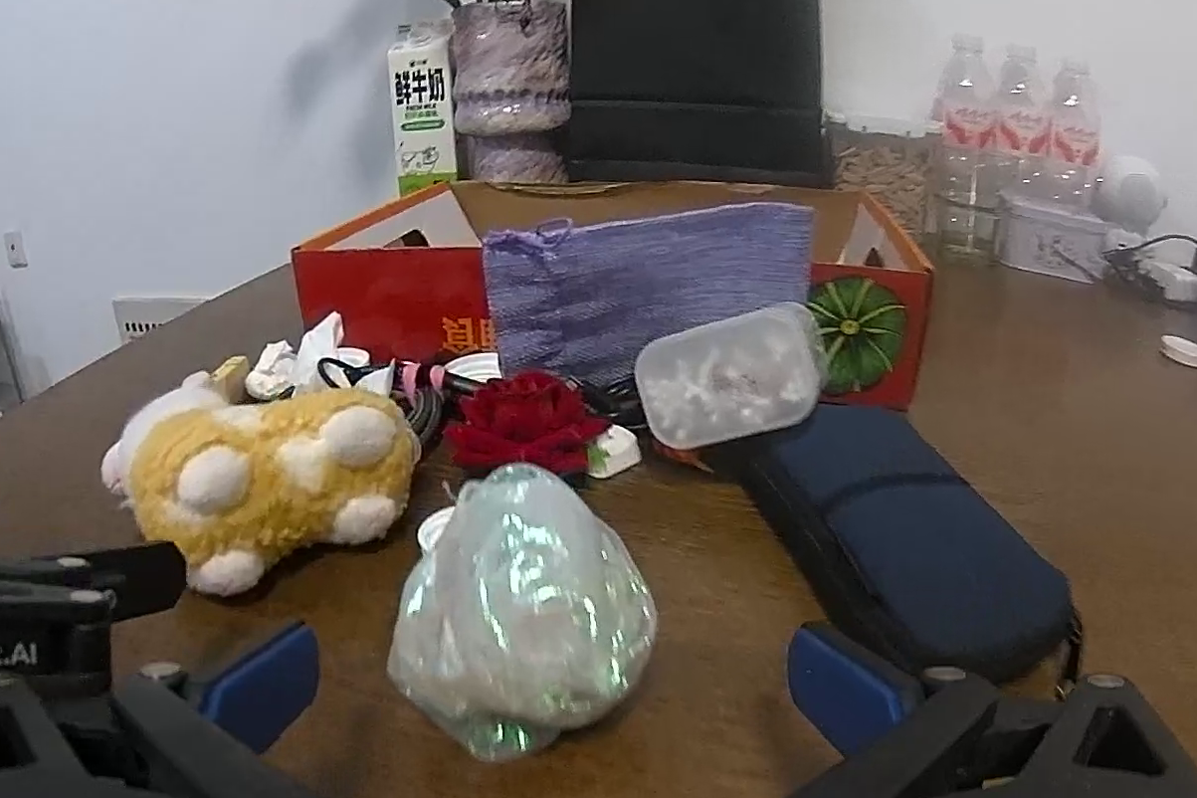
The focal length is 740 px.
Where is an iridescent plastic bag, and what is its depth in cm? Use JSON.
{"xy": [525, 625], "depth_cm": 15.6}
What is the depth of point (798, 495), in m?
0.238
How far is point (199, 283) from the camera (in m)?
1.155
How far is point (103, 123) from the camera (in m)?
1.073
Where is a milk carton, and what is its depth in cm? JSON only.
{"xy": [420, 54], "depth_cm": 74.4}
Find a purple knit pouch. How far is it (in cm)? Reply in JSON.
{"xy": [575, 297], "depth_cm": 31.0}
